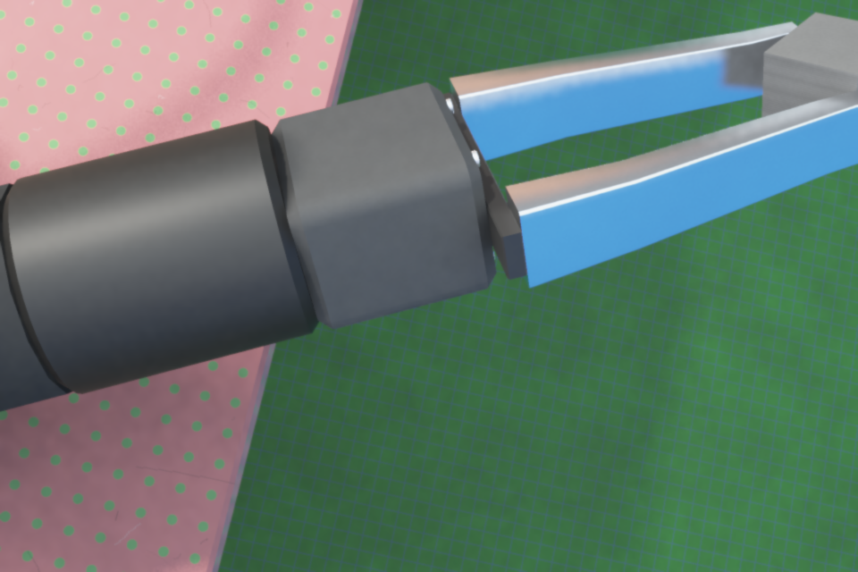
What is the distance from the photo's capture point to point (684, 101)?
35.7cm

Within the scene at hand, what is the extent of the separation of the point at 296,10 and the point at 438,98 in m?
0.143

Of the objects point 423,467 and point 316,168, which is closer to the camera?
point 316,168

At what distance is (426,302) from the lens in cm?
31.6

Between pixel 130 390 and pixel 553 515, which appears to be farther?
pixel 553 515

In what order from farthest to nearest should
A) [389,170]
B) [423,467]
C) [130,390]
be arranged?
[423,467] → [130,390] → [389,170]

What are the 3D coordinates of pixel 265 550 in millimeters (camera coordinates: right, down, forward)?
(-153, 248, 991)

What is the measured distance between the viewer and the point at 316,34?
44.3 cm

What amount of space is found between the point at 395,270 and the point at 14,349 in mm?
108

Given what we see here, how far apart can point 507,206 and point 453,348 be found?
750mm

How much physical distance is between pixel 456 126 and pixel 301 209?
0.057 m

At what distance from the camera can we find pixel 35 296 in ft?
0.943

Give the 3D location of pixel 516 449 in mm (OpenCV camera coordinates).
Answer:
(85, 159, 1032)

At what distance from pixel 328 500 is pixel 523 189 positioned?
756 mm

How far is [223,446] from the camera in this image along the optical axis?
40.6 cm

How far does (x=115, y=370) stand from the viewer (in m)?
0.305

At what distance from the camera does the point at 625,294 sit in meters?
1.074

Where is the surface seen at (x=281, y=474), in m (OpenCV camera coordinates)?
(-0.140, 0.179, 1.007)

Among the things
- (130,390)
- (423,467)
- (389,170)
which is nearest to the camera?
(389,170)

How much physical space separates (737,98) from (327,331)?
2.353 ft

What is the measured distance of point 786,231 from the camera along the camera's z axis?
1.104 metres

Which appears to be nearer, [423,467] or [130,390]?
[130,390]

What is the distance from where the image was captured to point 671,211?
303 millimetres
